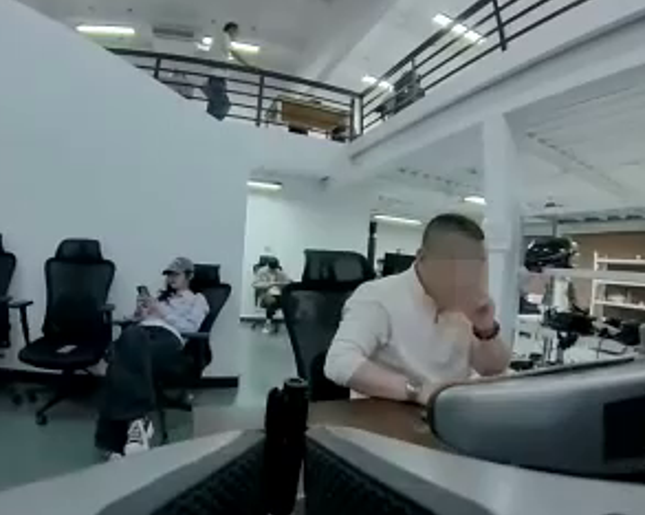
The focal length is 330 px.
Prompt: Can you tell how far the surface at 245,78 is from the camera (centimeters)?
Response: It's roughly 435.2cm from the lens.

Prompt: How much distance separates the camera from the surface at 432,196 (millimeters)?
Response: 5707mm, roughly.

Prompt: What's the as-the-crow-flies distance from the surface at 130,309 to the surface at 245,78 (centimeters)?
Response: Just about 369.6cm.

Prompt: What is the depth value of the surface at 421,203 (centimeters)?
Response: That's 586.7cm.

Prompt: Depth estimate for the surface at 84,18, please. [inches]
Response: Around 192.8in.

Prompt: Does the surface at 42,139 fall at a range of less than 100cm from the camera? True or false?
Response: false

